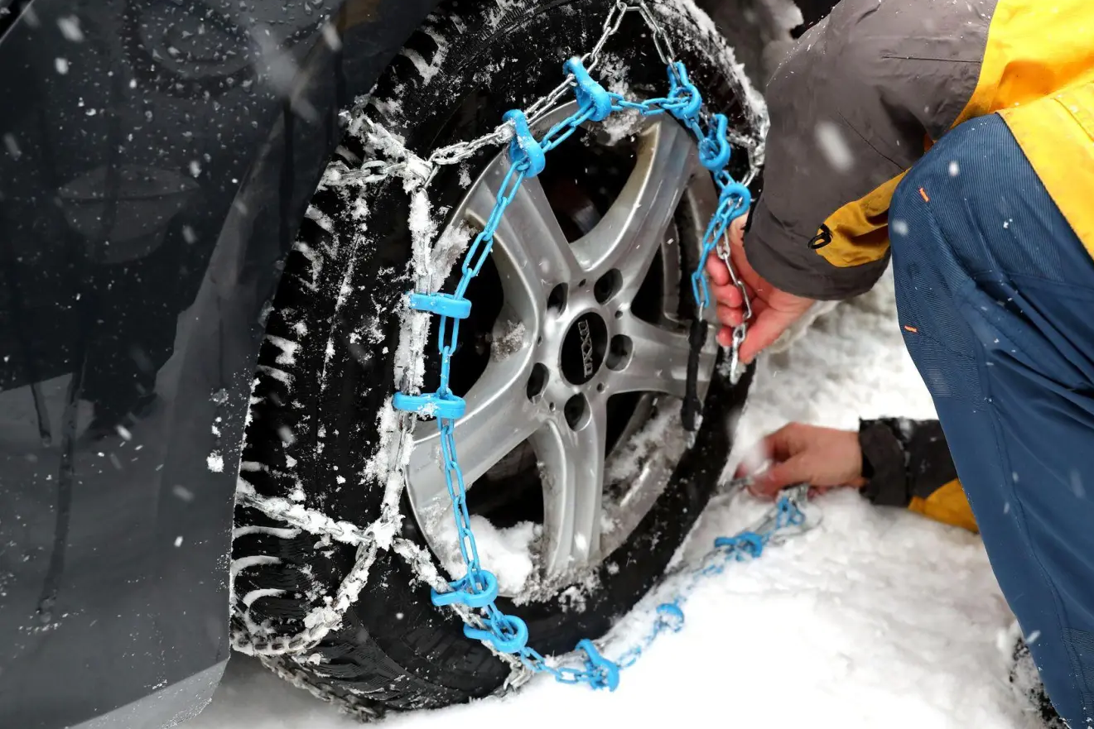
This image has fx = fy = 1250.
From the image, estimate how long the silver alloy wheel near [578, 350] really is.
41.0 cm
